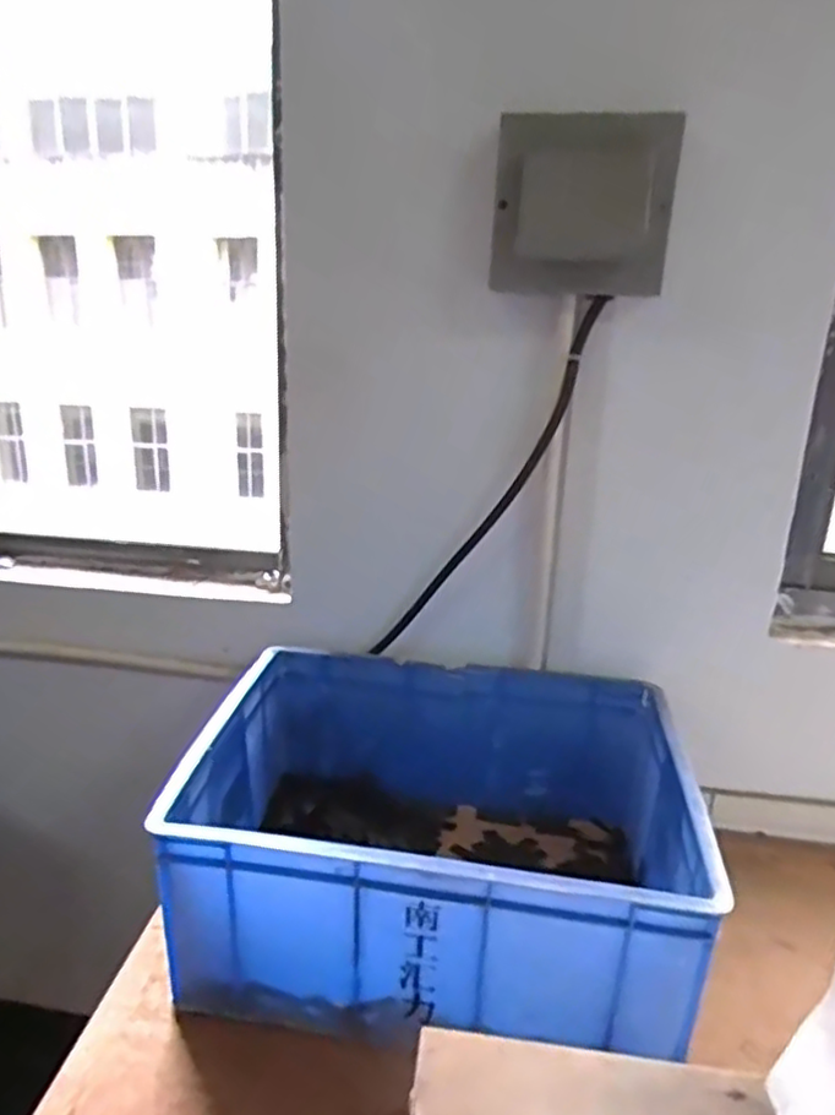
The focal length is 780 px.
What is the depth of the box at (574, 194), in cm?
84.4
